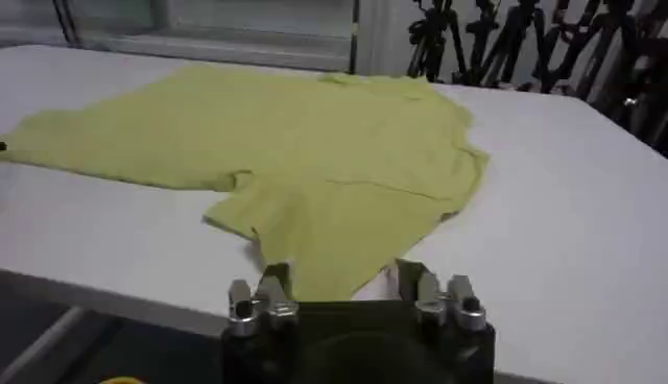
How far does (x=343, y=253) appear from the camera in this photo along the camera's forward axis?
0.246 metres

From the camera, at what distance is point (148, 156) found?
0.358 m

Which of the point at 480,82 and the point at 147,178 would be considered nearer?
the point at 147,178

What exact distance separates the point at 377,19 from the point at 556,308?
4.876ft

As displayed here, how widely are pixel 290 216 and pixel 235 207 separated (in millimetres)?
51

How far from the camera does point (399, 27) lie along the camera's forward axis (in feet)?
4.811

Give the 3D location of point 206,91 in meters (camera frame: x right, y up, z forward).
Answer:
(-0.214, 0.173, 0.556)

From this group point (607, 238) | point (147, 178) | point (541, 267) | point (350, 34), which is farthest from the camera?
point (350, 34)

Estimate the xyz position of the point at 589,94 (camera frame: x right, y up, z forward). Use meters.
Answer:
(0.855, 0.355, 1.165)

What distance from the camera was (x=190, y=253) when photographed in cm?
24.1

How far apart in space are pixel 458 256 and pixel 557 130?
0.352 meters

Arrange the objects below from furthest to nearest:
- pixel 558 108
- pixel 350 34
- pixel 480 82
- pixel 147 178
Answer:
pixel 350 34, pixel 480 82, pixel 558 108, pixel 147 178

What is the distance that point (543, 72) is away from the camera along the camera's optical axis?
1.202m

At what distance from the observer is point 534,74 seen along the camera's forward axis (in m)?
1.230

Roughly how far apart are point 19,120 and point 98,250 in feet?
1.068

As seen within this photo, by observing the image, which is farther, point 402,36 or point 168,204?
point 402,36

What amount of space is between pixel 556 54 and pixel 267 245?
5.172 feet

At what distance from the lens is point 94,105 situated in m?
0.474

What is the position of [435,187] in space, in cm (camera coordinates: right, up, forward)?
(9.2, 1.1, 32.8)

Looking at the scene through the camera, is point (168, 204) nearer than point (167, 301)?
No

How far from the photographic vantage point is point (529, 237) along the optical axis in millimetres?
274

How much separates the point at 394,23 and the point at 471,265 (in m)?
1.462

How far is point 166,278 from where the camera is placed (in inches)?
8.67
